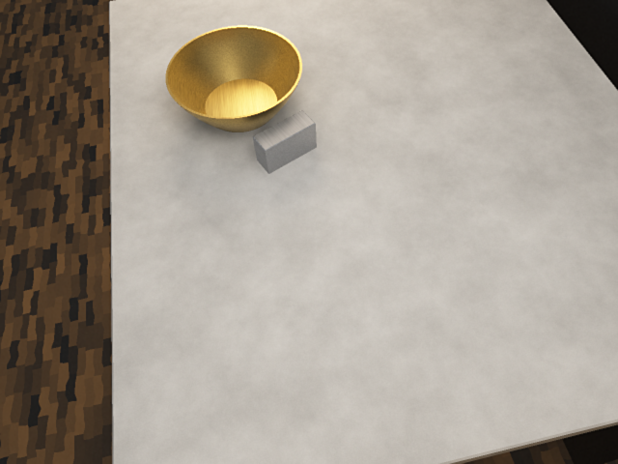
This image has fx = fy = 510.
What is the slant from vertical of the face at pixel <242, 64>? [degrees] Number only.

34

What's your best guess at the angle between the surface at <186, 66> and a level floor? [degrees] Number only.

62

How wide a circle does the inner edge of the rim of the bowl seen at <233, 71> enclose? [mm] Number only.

165

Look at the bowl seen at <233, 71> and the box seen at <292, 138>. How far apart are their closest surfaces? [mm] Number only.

15

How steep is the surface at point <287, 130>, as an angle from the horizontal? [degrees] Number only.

0

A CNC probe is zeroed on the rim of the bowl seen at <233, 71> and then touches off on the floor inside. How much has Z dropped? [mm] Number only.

58

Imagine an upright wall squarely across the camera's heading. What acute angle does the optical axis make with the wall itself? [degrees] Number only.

32

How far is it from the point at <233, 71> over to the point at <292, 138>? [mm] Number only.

176

